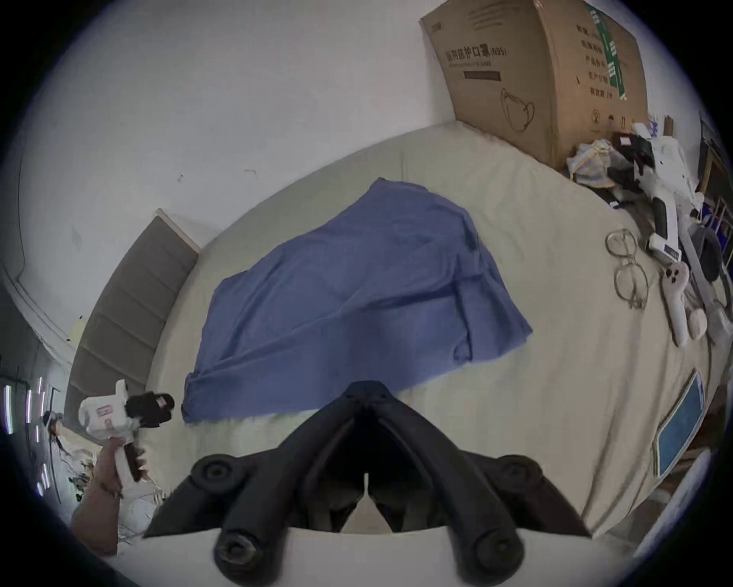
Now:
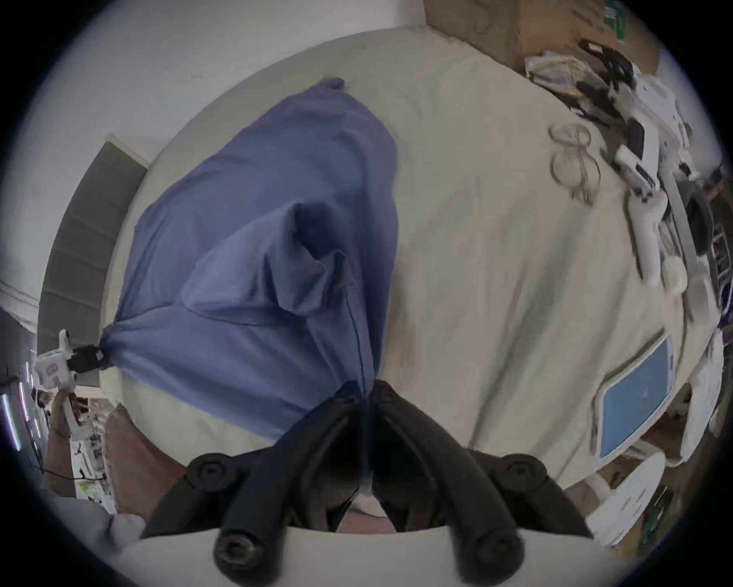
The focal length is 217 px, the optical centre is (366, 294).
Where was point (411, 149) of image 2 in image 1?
[530, 299]
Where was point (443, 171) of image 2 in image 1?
[557, 319]
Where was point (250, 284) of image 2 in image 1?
hidden
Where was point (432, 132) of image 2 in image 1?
[539, 277]
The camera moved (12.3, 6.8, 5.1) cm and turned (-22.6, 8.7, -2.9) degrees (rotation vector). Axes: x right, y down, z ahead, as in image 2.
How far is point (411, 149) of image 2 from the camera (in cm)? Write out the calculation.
In image 1: (530, 299)
Lens distortion: too large to triangulate
Depth ≈ 17.9 cm
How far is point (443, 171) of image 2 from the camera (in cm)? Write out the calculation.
In image 1: (557, 319)
Lens distortion: too large to triangulate
Depth ≈ 16.6 cm
